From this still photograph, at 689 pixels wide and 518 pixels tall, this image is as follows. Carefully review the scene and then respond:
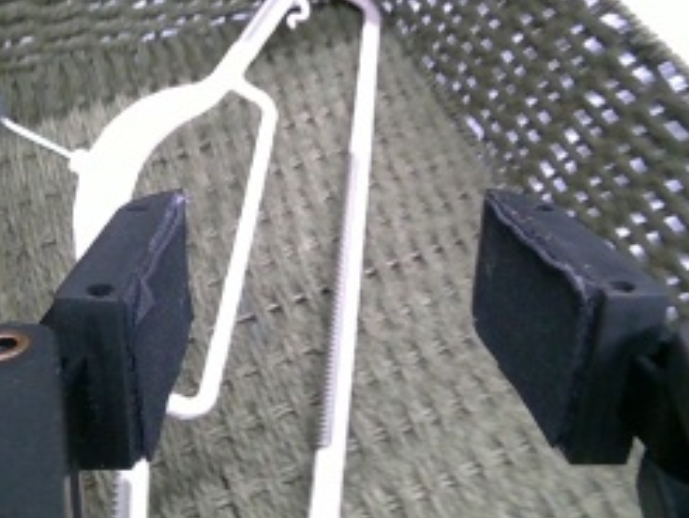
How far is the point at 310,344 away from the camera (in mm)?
274

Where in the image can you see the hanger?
(262, 156)

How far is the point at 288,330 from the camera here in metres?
0.275

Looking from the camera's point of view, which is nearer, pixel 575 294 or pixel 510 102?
pixel 575 294

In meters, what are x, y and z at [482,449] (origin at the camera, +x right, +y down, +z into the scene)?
(0.057, 0.079, 0.263)

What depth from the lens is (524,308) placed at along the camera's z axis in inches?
3.74

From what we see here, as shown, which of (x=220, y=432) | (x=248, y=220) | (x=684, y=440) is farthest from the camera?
(x=248, y=220)

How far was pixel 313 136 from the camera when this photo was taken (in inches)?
13.06

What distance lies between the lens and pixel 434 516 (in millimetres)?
247

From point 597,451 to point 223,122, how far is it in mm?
279

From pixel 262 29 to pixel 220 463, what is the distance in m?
0.245

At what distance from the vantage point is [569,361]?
8.4cm

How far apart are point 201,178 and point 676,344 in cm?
26.2

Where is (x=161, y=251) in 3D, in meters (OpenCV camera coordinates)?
(-0.027, -0.001, 0.090)

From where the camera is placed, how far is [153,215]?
0.097m

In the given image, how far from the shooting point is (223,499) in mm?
238

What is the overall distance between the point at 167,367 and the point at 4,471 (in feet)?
0.126

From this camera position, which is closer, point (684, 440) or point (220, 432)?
point (684, 440)
